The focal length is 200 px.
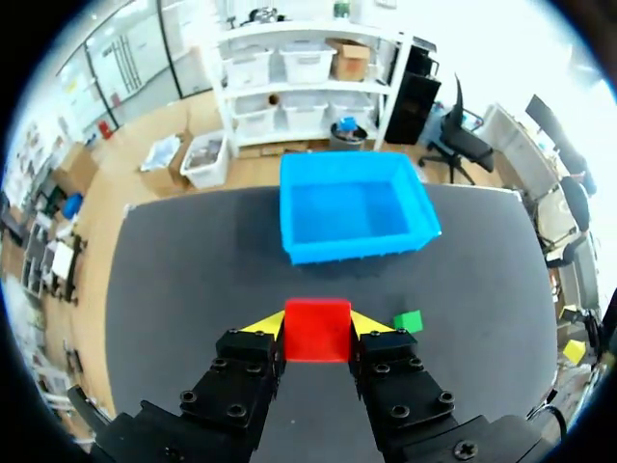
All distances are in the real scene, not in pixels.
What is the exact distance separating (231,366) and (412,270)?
313mm

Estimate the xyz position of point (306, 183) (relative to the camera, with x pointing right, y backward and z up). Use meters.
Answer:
(-0.021, -0.370, 0.097)

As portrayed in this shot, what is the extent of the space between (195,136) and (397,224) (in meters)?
1.987

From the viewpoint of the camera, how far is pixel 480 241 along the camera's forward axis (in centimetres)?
34.4

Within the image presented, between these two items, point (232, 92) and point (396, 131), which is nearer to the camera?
point (232, 92)

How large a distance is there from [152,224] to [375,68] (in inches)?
58.56

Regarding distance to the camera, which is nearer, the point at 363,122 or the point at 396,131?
the point at 363,122

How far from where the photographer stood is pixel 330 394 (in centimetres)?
22.2

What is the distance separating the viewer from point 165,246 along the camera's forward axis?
30.3 cm

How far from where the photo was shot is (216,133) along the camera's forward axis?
50.63 inches

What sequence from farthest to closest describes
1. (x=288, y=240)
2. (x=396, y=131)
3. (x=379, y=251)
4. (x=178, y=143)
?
(x=396, y=131), (x=178, y=143), (x=379, y=251), (x=288, y=240)

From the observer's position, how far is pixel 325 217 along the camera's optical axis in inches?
13.61

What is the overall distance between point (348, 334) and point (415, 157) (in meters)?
1.793

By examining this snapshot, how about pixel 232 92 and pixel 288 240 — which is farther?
pixel 232 92

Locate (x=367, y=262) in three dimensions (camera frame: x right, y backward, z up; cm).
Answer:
(8.0, -31.4, -4.2)

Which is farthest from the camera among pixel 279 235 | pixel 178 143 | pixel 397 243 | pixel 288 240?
pixel 178 143

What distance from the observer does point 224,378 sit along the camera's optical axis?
56 millimetres

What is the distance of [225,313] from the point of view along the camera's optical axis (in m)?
0.266

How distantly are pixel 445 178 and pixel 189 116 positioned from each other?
9.051 feet

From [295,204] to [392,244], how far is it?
0.178 m

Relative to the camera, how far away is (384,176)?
0.372m

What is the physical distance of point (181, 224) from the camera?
12.86 inches

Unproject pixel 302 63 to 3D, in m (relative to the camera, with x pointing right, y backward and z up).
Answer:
(-0.082, -0.808, 0.941)
